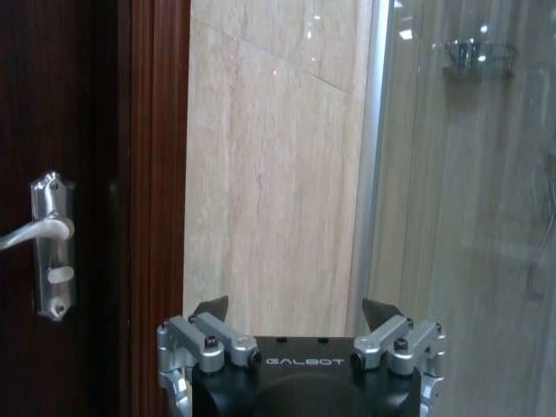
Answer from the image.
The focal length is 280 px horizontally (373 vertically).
- Depth ordering question: the point at (470, 118) in front of the point at (143, 110) relative to the camera?
- nope
- Which is the far one, the point at (39, 113) or the point at (294, 301)? Answer in a sentence.
- The point at (294, 301) is deeper.
- How far does the camera sit from the point at (253, 372)? Tell me briefly.
- Somewhere near 11.8 centimetres.
- Along the viewing direction, how far away is the point at (117, 315)? Tell me briefly.
- Somewhere near 36.7 centimetres.
- what is distance of the point at (452, 114) to the camera
Tell me briefly.
- About 64.0 centimetres.
- What is the Euclidean distance between the point at (294, 301) and the point at (253, 372)? Answer in a sentence.
- The distance is about 49.0 centimetres.
